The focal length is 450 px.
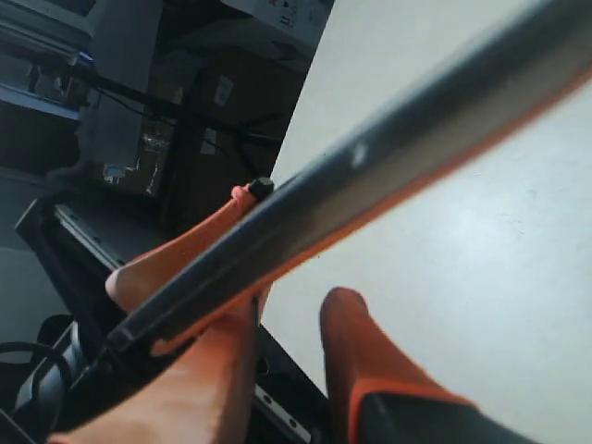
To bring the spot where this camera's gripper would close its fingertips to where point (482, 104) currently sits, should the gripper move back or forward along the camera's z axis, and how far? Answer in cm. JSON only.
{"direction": "back", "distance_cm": 5.6}

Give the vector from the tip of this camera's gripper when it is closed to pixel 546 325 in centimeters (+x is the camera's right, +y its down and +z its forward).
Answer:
(18.8, 5.9, 22.3)

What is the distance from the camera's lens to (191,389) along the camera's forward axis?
73 millimetres

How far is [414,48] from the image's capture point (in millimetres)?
559

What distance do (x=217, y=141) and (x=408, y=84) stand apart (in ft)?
4.089

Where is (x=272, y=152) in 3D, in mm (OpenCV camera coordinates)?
(-81, -185, 1660)

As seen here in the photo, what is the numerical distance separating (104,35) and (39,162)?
896 mm

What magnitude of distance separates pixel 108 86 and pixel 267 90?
66.4 cm

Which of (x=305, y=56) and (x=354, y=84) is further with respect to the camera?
(x=305, y=56)

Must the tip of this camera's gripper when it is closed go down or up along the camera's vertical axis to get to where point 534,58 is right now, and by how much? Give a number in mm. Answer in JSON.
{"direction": "up", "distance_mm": 51}

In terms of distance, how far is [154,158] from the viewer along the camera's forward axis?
68.31 inches

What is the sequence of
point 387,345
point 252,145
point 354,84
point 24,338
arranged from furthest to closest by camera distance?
point 252,145 → point 24,338 → point 354,84 → point 387,345

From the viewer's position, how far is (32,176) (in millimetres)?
2189

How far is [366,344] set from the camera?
8.9 centimetres

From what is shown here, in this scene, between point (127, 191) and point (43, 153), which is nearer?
point (127, 191)

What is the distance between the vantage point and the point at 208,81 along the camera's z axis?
6.012 feet

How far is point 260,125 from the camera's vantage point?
1.649 m

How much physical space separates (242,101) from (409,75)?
1299 millimetres

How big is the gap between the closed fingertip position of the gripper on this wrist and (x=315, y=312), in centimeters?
47.0

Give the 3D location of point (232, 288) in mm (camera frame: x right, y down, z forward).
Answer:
(-12, 17, 90)

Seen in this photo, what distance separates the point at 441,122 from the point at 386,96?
21.01 inches

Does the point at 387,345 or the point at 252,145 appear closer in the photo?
the point at 387,345

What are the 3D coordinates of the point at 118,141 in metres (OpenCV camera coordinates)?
(-0.643, -0.223, 1.678)

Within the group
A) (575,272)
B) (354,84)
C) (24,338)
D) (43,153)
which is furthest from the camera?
(43,153)

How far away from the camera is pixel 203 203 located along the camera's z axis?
172.2 cm

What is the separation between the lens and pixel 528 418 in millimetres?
336

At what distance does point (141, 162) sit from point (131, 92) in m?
0.412
